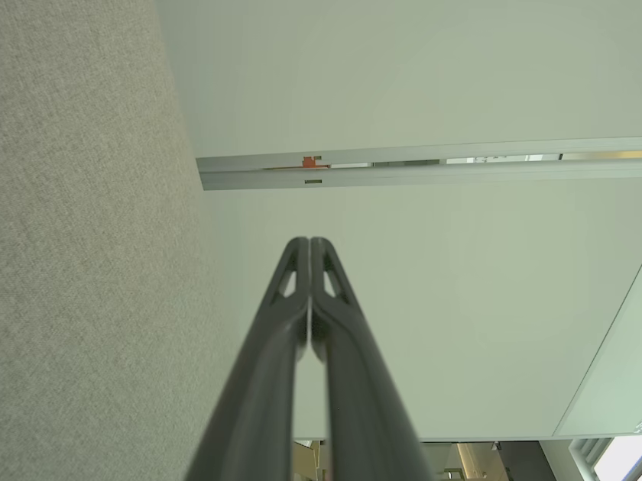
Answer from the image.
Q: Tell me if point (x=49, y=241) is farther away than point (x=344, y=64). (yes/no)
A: no
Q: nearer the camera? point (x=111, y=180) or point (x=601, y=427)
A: point (x=111, y=180)
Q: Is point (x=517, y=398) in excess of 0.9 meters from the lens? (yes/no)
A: yes
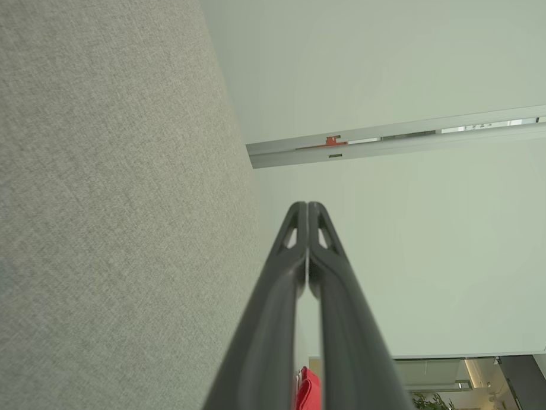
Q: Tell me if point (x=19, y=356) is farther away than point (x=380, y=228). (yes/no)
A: no
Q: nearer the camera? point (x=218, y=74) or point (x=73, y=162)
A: point (x=73, y=162)
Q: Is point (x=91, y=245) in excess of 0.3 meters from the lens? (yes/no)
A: no
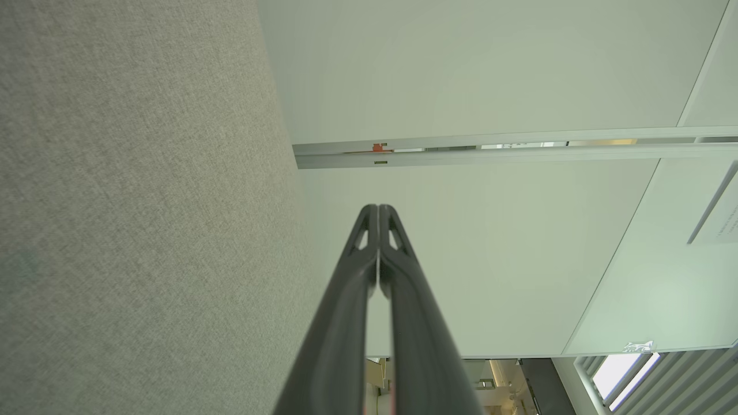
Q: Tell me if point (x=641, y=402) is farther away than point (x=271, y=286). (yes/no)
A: yes
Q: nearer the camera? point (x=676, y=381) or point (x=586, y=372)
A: point (x=676, y=381)
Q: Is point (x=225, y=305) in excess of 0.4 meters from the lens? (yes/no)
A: no
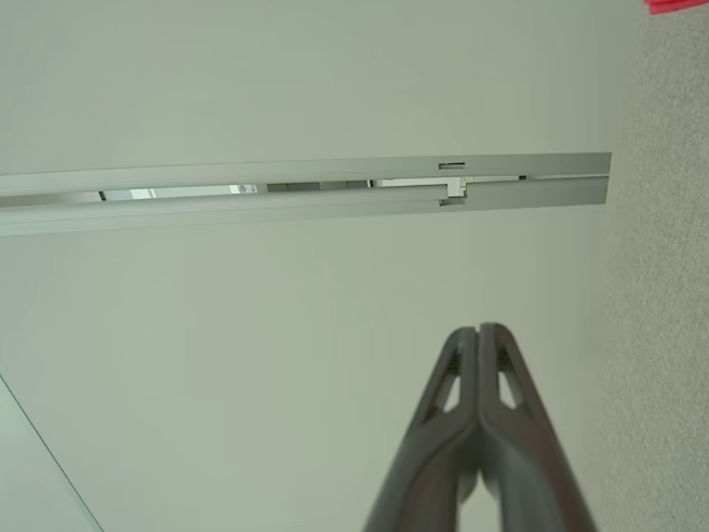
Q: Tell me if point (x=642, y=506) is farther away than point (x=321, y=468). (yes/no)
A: no
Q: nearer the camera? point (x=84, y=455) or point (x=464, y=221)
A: point (x=464, y=221)
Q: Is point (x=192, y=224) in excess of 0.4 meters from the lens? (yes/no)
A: yes
